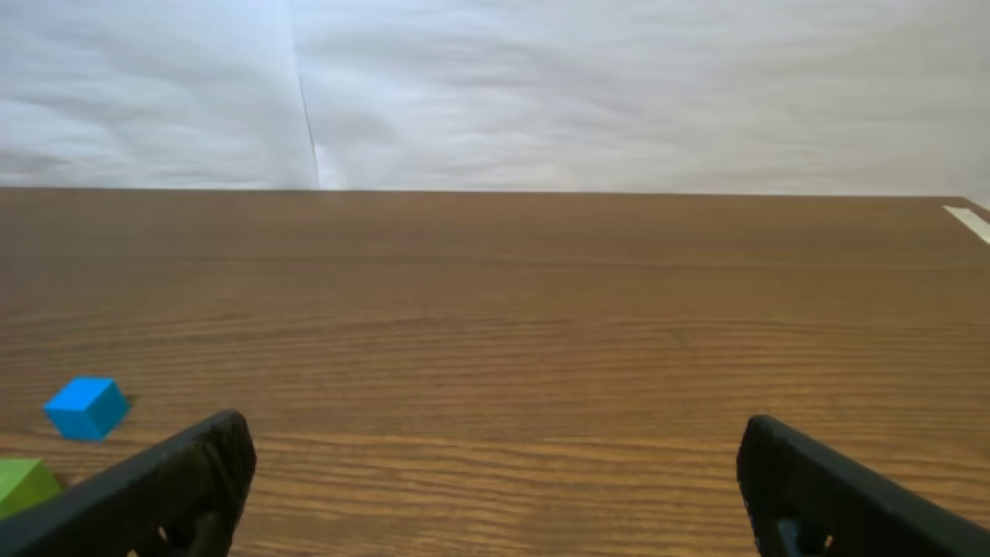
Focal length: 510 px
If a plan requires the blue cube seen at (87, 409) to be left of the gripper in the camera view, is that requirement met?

yes

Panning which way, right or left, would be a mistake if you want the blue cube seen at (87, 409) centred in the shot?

right

